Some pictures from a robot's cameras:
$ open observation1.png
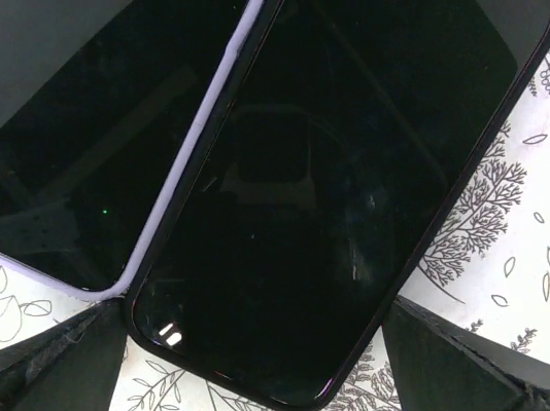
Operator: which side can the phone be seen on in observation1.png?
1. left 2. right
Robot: 2
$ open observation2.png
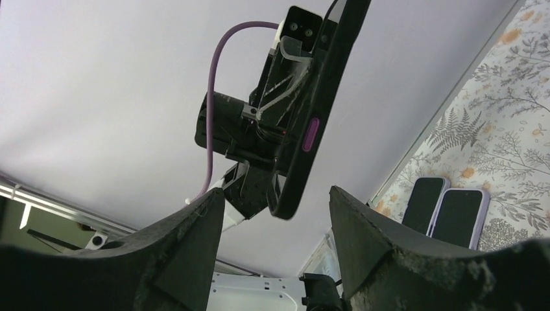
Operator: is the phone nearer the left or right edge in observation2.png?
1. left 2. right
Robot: 2
